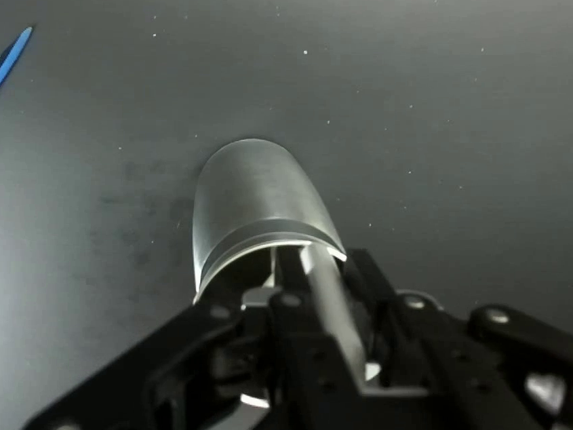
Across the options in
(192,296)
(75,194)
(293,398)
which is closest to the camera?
(293,398)

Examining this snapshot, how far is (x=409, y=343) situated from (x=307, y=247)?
75mm

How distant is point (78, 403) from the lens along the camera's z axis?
85 millimetres

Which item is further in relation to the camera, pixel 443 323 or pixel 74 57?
pixel 74 57

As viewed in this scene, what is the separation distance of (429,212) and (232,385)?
0.375m

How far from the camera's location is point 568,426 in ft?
0.370

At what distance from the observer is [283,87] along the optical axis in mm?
415

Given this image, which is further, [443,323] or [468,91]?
[468,91]

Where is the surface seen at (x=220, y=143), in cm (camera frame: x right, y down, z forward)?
(-5.7, -6.1, 42.2)

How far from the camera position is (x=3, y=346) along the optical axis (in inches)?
17.78

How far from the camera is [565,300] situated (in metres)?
0.513

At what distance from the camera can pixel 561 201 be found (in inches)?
18.88

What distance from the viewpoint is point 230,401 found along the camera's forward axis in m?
0.122

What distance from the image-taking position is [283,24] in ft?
1.315

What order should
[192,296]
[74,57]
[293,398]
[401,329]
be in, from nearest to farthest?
[293,398] → [401,329] → [74,57] → [192,296]

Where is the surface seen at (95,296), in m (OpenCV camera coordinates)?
(-0.178, 0.076, 0.448)

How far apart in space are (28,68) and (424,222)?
0.364 m

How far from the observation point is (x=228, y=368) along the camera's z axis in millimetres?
118

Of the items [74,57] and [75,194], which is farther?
[75,194]

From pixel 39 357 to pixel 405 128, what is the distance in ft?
1.318

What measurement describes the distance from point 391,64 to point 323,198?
124mm

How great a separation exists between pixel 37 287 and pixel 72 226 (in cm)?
7.2

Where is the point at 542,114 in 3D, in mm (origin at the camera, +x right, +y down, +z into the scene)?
(216, -86, 452)
